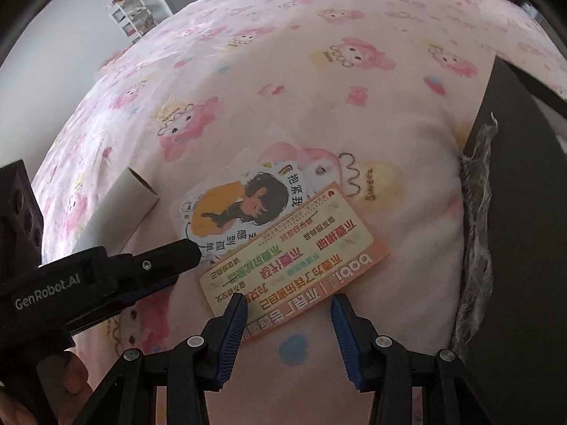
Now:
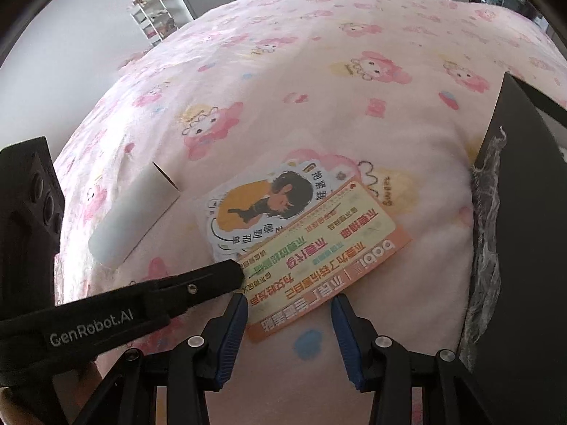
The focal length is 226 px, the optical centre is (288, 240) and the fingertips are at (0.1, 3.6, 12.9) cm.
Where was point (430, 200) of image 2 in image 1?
[416, 193]
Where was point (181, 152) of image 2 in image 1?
[157, 153]
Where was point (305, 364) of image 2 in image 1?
[291, 369]
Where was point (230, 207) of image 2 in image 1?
[203, 211]
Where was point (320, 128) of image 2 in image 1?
[297, 120]
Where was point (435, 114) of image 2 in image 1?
[420, 101]
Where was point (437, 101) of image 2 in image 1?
[422, 86]
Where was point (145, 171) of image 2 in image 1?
[122, 176]
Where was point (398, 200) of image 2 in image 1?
[381, 194]
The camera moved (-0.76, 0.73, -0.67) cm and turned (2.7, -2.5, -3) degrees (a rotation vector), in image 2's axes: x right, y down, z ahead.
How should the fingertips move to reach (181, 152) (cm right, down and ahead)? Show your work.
Match in image 1: (157, 153)
Lens distortion: too large to triangulate
Depth by eye ~ 20.5 cm
Right of the camera ~ -11.3 cm
Down from the camera ~ -9.2 cm
Offset = (right, down, depth) - fingertips = (-11.3, -9.2, 20.5) - (0.1, 3.6, 12.9) = (-11.4, -12.8, 7.6) cm
Is that point where the fingertips would close? no
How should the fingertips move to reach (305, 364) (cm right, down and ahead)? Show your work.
Match in image 1: (291, 369)
Lens distortion: too large to triangulate
Depth by eye ~ 11.3 cm
Right of the camera ~ 1.0 cm
Down from the camera ~ 7.0 cm
Offset = (right, down, depth) - fingertips = (1.0, 7.0, 11.3) - (0.1, 3.6, 12.9) = (0.9, 3.4, -1.6) cm
Is that point where the fingertips would close? no
